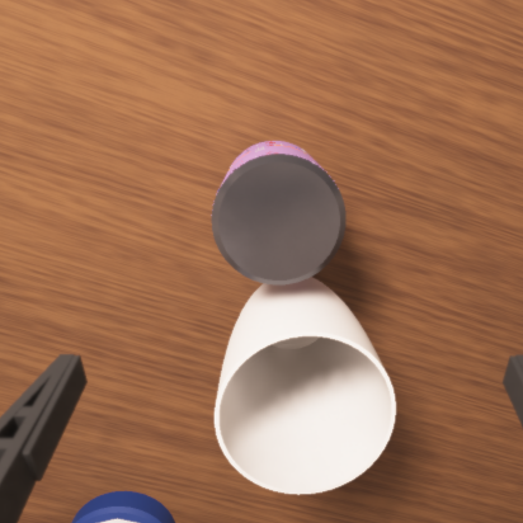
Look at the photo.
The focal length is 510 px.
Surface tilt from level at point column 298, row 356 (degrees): 76
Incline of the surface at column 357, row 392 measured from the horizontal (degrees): 86
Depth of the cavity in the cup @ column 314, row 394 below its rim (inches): 5.4
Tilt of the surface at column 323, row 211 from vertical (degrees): 90
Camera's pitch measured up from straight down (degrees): 17
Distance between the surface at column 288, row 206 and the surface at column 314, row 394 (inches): 6.2
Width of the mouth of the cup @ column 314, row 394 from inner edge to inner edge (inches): 3.6
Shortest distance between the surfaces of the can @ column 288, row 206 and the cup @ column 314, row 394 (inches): 0.5
